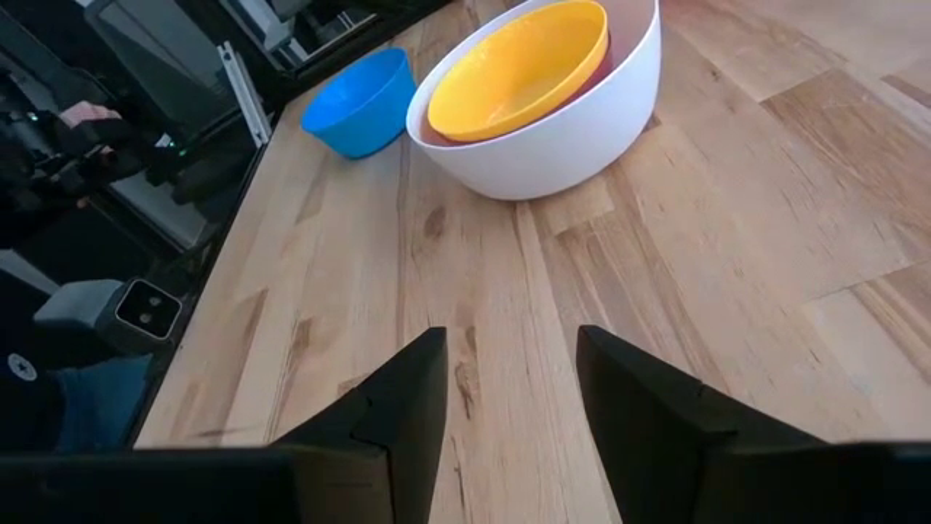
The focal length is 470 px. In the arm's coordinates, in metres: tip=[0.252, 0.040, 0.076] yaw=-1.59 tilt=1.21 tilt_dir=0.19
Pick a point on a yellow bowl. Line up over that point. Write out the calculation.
Yellow bowl: pixel (518, 66)
Where the gripper would land: (630, 484)
Offset right in the picture ≈ 0.000 m
Offset up in the picture ≈ 0.273 m
Picture right, in the arm's axes = (cos(yaw), sin(yaw)) = (cos(-1.59), sin(-1.59)) = (-0.019, -1.000)
Picture up, in the arm's axes = (-sin(yaw), cos(yaw)) = (1.000, -0.019)
Move = offset right * picture right + offset up * picture up = 0.000 * (-0.019, -1.000) + 0.273 * (1.000, -0.019) = (0.273, -0.005) m
New position = tip + move = (0.252, 0.040) + (0.273, -0.005) = (0.525, 0.035) m
Length of the move = sqrt(0.273^2 + (-0.005)^2) = 0.273 m
Lined up already (within 0.02 m)? 0.273 >= 0.02, so no
